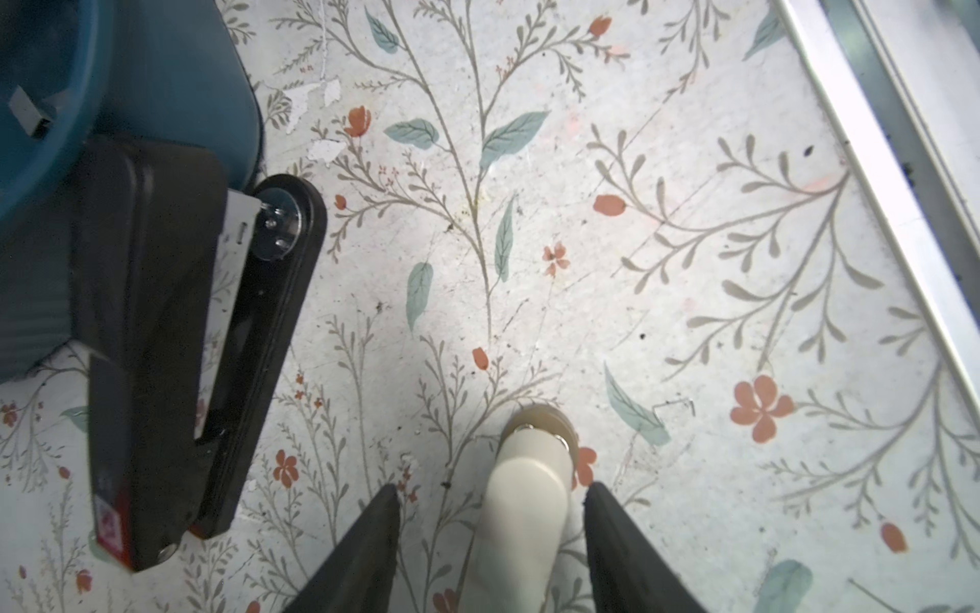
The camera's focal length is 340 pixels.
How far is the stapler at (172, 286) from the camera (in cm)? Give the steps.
Actual size ≈ 13.8 cm
Edge pixels: (95, 532), (214, 153)
Size in pixels = √((214 - 95)² + (532 - 153)²) = 397 px
Depth = focal length × actual size / size in pixels = 340 × 13.8 / 397 = 11.8 cm
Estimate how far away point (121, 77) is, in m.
0.097
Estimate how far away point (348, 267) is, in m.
0.147
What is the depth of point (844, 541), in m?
0.107
